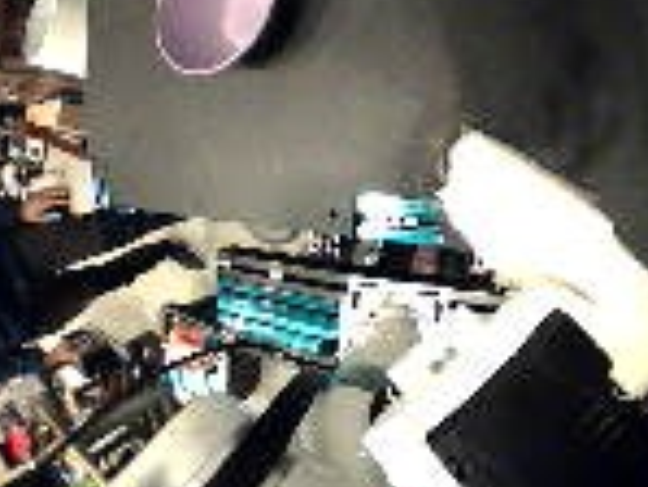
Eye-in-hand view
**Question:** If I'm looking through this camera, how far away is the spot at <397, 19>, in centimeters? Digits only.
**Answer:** 28.2

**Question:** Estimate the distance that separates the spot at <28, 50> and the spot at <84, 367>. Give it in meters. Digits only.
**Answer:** 2.663

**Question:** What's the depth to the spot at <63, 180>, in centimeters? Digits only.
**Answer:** 227.9

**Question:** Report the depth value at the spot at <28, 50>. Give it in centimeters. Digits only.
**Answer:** 75.2

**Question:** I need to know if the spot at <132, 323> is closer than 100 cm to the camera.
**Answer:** No

